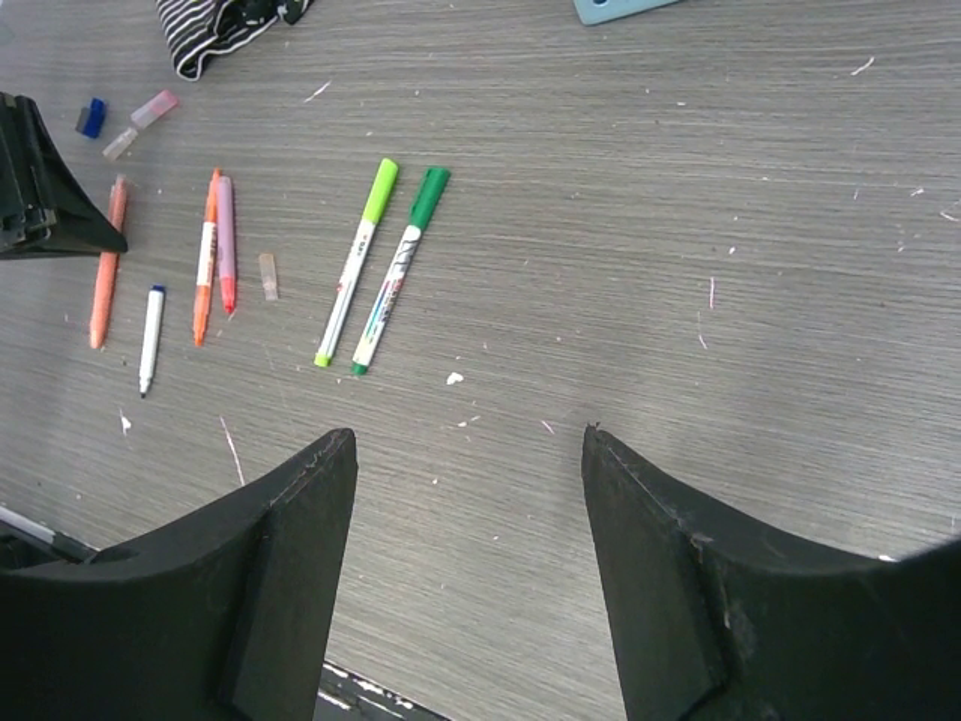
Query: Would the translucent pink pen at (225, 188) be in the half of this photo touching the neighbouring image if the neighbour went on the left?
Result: yes
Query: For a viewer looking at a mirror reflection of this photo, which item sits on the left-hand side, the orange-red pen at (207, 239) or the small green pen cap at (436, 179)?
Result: the small green pen cap
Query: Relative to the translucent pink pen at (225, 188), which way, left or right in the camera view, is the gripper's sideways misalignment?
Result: right
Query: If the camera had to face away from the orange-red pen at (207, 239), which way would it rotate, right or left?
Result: right
